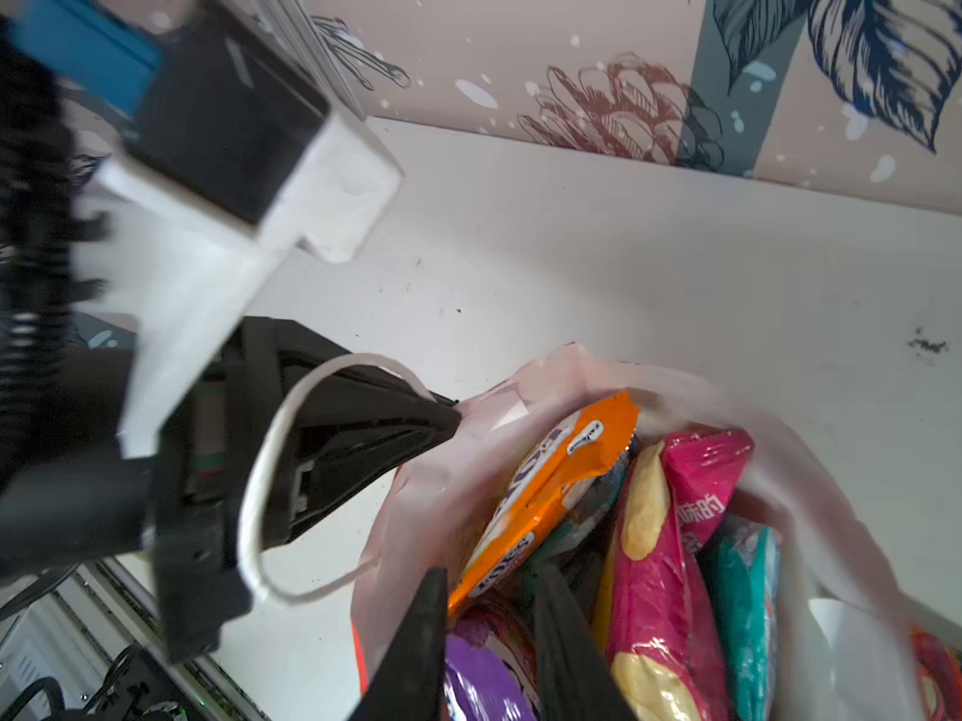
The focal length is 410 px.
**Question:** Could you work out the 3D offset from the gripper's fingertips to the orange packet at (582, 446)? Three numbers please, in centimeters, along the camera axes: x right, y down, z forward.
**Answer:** [4.7, -0.8, 10.7]

